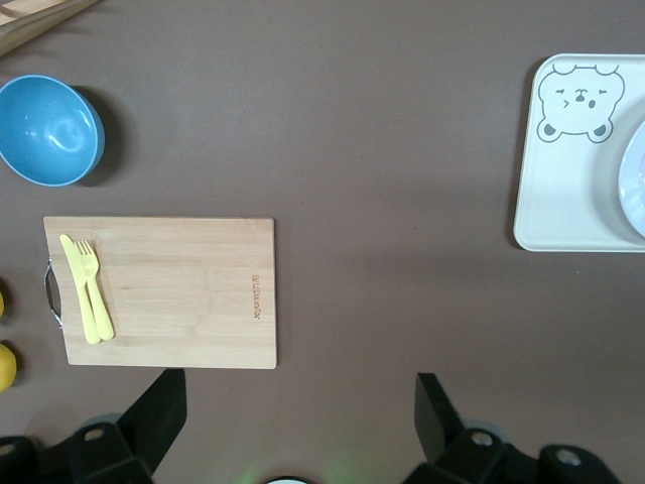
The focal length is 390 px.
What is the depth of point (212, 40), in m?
0.508
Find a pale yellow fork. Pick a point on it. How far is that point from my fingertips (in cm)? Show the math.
Where the fingertips would meet: pixel (301, 394), depth ≈ 16.4 cm
Pale yellow fork: pixel (88, 257), depth ≈ 56.5 cm
Forward = object depth - fingertip depth = 56.5 - 16.4 = 40.1 cm
Right of the fingertips ≈ -33.6 cm
Down from the fingertips ≈ -4.6 cm
Distance = √(forward² + right² + down²) = √(40.1² + (-33.6)² + (-4.6)²) = 52.5 cm
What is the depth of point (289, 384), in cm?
63.3
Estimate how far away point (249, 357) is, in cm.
60.8
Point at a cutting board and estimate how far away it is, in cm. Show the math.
Pixel: (186, 284)
Edge pixels: (59, 291), (274, 293)
Apparent size = √((274 - 59)² + (293 - 291)²) = 215 px
Real size ≈ 32.6 cm
Depth = focal length · real size / apparent size = 390 · 32.6 / 215 = 59.1 cm
